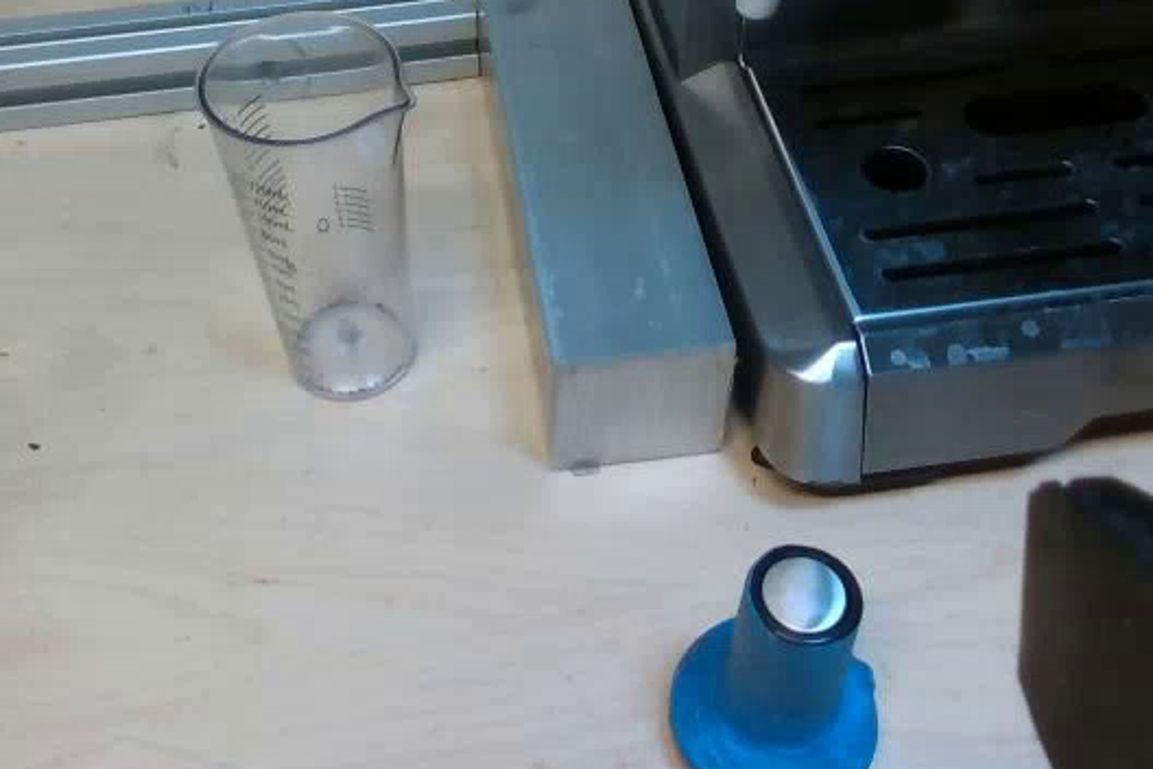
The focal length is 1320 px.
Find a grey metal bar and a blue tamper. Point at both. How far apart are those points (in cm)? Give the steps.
Grey metal bar: at (597, 182), depth ≈ 39.9 cm
Blue tamper: at (778, 684), depth ≈ 29.8 cm
Gap in the image plane ≈ 12.6 cm
Depth gap = 39.9 − 29.8 = 10.1 cm
Straight-line distance = √(gap in the image plane² + depth gap²) = √(12.6² + 10.1²) = 16.1 cm
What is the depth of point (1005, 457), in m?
0.39
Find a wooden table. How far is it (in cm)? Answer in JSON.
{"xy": [84, 400], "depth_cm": 41.7}
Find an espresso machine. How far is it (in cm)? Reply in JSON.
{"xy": [979, 7], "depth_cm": 42.3}
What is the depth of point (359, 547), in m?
0.38
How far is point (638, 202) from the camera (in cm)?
39.2
